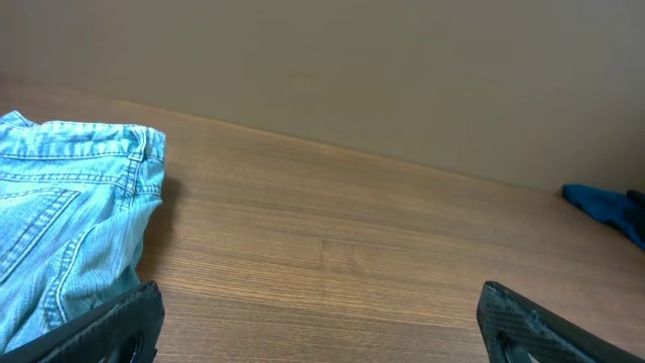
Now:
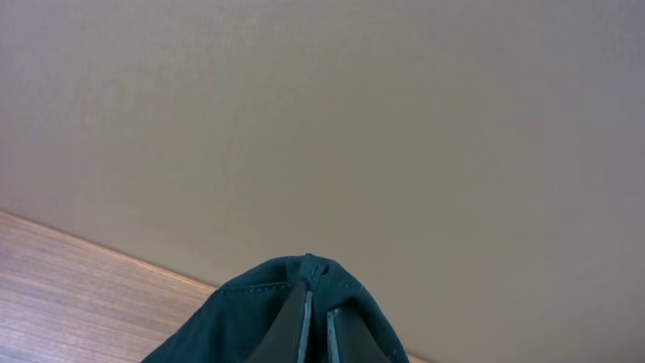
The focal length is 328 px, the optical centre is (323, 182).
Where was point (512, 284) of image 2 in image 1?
[538, 82]
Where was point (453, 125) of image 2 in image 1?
out of view
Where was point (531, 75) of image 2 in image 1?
out of view
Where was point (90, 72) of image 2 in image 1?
out of view
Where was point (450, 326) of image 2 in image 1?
[491, 134]
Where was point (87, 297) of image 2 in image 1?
[203, 139]
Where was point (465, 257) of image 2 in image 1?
[503, 61]
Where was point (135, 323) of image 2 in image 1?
[250, 152]
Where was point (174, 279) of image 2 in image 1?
[261, 132]
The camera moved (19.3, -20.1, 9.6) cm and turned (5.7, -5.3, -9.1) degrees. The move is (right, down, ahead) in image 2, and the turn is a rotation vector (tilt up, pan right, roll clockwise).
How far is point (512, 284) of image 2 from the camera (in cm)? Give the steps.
Same point in image 1: (538, 82)
Lens distortion: small
With the camera's turn undone = (538, 82) rotated by (-5.7, 5.3, 9.1) degrees = (591, 150)
Disparity in y = 150 - 284 = -134 px
Pixels from centre = 150 - 182 = -32 px
Depth = (focal length * move down - pixels from centre * move ahead) / disparity = (328 * (-20.1) - (-32) * 9.6) / (-134) = (-6592.8 - (-307.2)) / (-134) = -6285.6 / (-134) = 46.9 cm
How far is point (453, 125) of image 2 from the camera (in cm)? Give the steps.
Same point in image 1: out of view, so can't triangulate
Depth by eye ~ 36.1 cm
